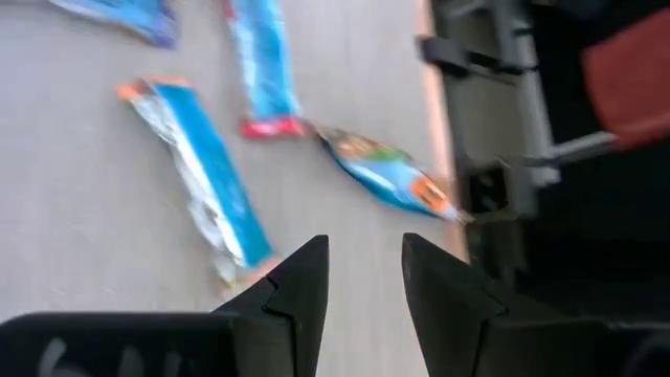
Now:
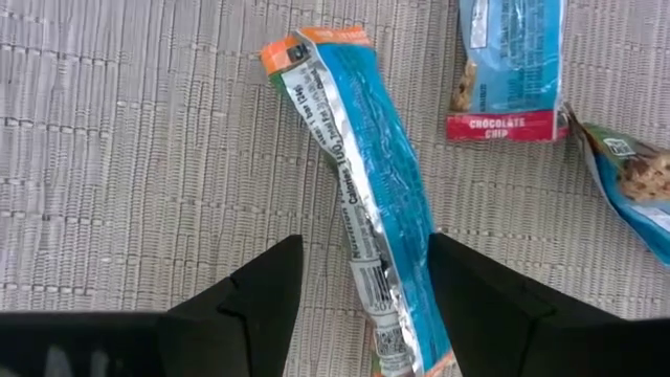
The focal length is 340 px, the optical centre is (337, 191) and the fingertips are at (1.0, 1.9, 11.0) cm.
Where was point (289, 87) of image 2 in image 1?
[139, 109]
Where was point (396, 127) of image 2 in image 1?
[214, 133]
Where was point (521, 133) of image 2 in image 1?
[282, 129]
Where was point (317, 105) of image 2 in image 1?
[161, 121]
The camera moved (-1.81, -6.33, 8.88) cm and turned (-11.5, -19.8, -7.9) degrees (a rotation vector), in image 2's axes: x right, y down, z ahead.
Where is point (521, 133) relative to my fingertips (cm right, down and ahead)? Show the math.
Match in image 1: (282, 129)
Lens distortion: small
Corrected for the turn = (282, 129) rotated by (11.5, 19.8, 7.9) degrees = (416, 54)
Disparity in x = 416 − 521 = -105 px
Pixels from centre = 416 − 337 = 79 px
Depth = (focal length × move right − pixels from centre × move ahead) ÷ disparity = (340 × (-1.81) − 79 × 8.88) ÷ (-105) = (-615.4 − 701.52) ÷ (-105) = -1316.92 ÷ (-105) = 12.5 cm
Right of the camera = (x − centre x) × depth ÷ focal length = (521 − 337) × 12.5 ÷ 340 = 6.8 cm
Down from the camera = (y − centre y) × depth ÷ focal length = (133 − 191) × 12.5 ÷ 340 = -2.1 cm
From the fingertips = (right, down, depth) − fingertips = (6.8, -2.1, 12.5) − (1.0, 1.9, 11.0) = (5.8, -4.0, 1.5) cm
Would the fingertips close on that exact spot? no
